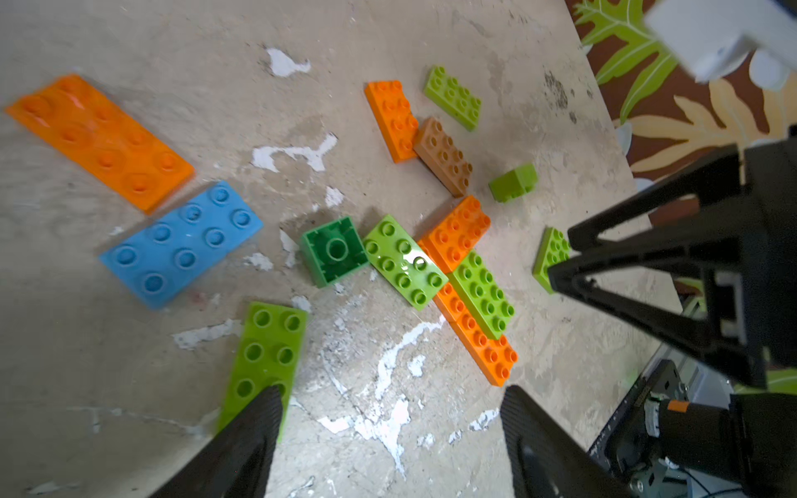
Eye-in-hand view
- If x runs from the photo's left edge rightward, is the lime brick near (477,289)'s x minus the blue brick near (167,255)'s x positive?
- Yes
- Which way in the image should the blue brick near (167,255) be dragged so it ends up nearer the green square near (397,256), right or left?
- Right
- If the camera were rotated 180 degrees about its viewing axis, would the lime brick near (477,289) appear to the right of the gripper?
- No
- If a lamp at the camera lit two equally pale objects, which would get more light, the lime brick near (477,289) or the blue brick near (167,255)?
- The blue brick
